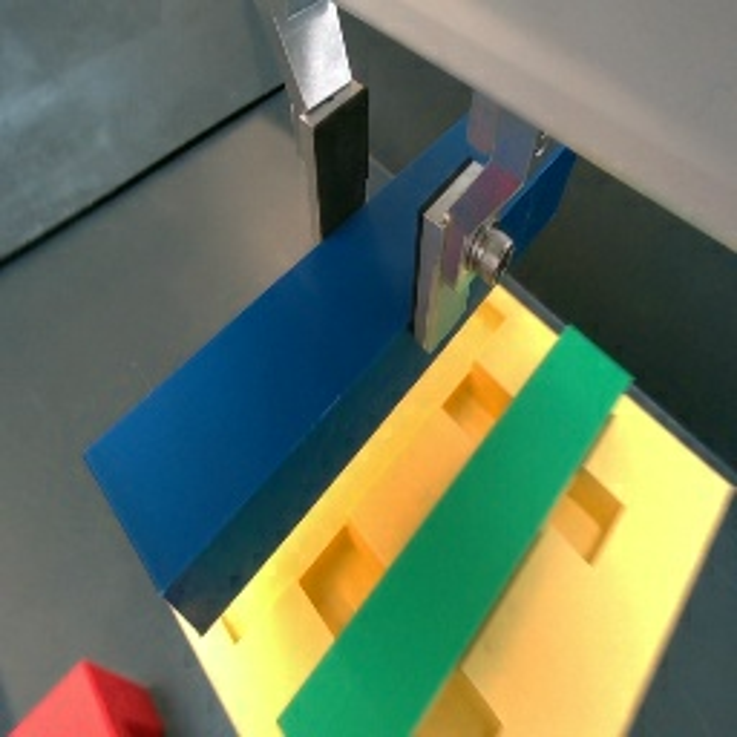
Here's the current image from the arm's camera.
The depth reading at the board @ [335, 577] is 23.7cm.
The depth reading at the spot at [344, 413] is 13.2cm.
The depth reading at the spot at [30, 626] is 25.0cm.
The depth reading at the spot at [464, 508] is 19.5cm.
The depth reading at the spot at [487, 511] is 19.4cm.
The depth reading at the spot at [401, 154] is 40.6cm.
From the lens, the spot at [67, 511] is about 27.8cm away.
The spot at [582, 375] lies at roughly 22.5cm from the camera.
